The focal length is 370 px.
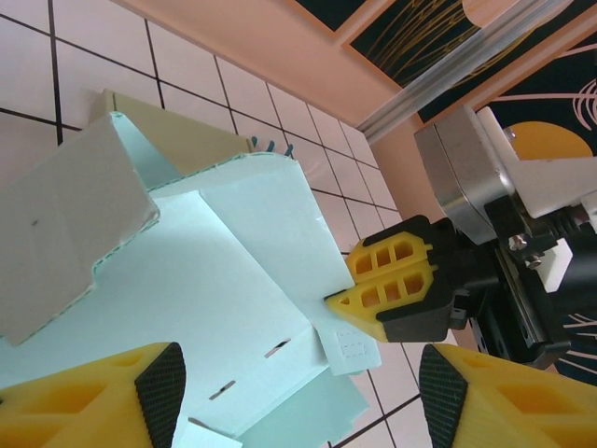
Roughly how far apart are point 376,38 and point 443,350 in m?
0.655

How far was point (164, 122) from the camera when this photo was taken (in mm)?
316

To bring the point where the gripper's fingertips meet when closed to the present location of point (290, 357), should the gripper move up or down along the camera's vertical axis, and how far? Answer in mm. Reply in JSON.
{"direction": "down", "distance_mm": 53}

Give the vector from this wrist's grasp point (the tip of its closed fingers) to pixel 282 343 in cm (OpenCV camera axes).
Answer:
(-1.1, 4.1, 14.2)

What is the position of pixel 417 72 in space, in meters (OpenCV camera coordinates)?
(0.245, -0.312, 0.745)

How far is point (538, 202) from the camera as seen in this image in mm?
116

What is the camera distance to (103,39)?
369 millimetres

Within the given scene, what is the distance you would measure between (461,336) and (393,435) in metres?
0.327

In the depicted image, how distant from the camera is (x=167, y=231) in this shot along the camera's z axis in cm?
14.0

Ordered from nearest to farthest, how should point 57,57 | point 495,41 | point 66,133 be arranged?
point 66,133, point 57,57, point 495,41

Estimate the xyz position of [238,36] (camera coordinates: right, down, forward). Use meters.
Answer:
(-0.086, -0.278, 0.539)

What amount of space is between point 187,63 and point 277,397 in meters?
0.395

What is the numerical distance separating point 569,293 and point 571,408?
0.130 m

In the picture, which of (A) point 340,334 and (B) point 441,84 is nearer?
(A) point 340,334

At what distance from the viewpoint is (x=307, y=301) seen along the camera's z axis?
0.695ft

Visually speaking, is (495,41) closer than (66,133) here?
No

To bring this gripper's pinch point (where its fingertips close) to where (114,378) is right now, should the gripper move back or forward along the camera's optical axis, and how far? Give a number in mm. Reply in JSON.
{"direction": "back", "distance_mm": 22}

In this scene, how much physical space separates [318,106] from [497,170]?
638 mm

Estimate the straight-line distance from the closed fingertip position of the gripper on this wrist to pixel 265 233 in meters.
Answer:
0.072

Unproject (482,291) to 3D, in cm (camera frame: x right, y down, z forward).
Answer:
(8.7, 3.1, 17.1)

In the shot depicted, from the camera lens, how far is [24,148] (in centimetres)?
26.1

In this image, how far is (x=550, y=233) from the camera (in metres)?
0.117

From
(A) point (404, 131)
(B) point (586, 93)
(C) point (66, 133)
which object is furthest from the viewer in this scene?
(A) point (404, 131)

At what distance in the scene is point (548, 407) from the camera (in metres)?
0.068

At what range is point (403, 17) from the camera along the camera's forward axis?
1.987 ft

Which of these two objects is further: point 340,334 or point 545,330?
point 340,334

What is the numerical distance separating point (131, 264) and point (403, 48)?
67.8cm
